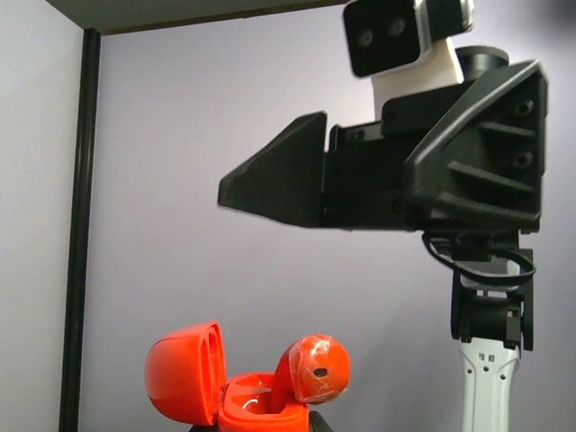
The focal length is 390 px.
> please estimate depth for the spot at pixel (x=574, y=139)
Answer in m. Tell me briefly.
The spot at pixel (x=574, y=139) lies at roughly 0.699 m from the camera.
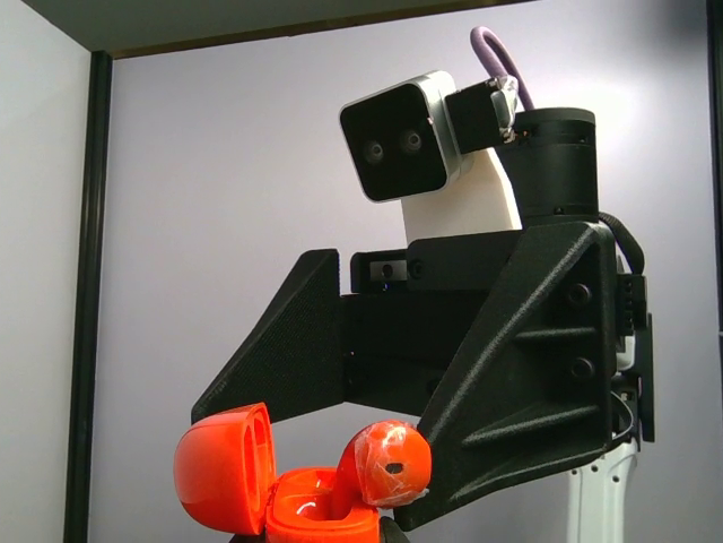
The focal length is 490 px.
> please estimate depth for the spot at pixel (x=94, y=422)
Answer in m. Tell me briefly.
The spot at pixel (x=94, y=422) lies at roughly 0.864 m from the camera.
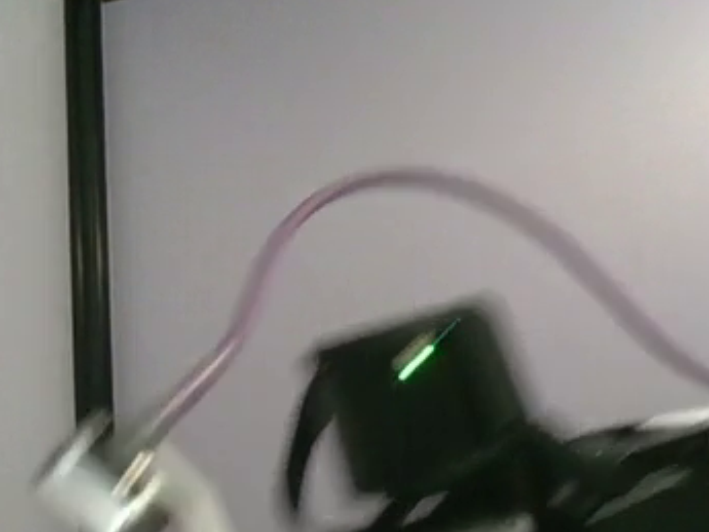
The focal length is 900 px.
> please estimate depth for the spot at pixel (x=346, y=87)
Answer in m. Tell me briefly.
The spot at pixel (x=346, y=87) lies at roughly 0.933 m from the camera.
